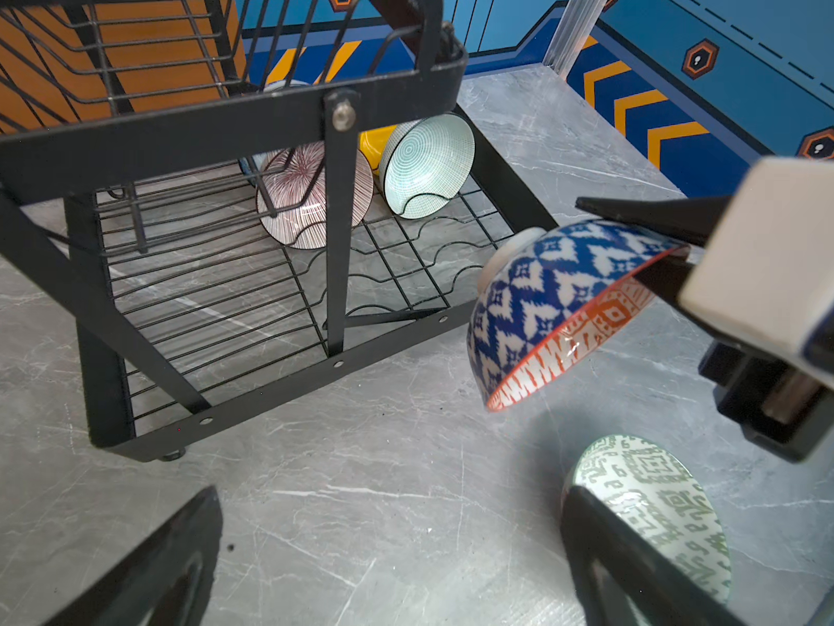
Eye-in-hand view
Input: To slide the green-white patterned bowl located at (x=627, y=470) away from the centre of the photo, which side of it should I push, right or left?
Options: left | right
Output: left
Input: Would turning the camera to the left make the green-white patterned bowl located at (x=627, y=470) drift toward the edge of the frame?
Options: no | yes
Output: yes
